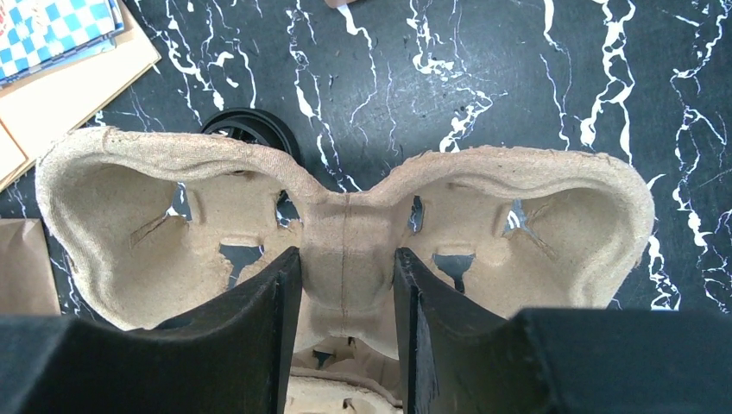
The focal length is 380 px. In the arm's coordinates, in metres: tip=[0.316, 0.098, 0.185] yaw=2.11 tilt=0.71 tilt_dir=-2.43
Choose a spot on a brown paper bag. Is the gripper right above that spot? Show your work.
Brown paper bag: pixel (28, 297)
Spot straight below the gripper: (346, 255)
Offset right in the picture: about -0.337 m
Offset up in the picture: about -0.098 m
Picture right, in the arm's axes = (cos(yaw), sin(yaw)) = (cos(2.11), sin(2.11)) = (-0.513, 0.858)
Picture up, in the arm's axes = (-sin(yaw), cos(yaw)) = (-0.858, -0.513)
Move = offset right * picture right + offset up * picture up = -0.337 * (-0.513, 0.858) + (-0.098) * (-0.858, -0.513) = (0.257, -0.239) m
Goal = tip + move = (0.316, 0.098) + (0.257, -0.239) = (0.573, -0.141) m
Distance to move = sqrt(0.257^2 + (-0.239)^2) = 0.351 m
Lined up (within 0.02 m)? 0.351 >= 0.02, so no
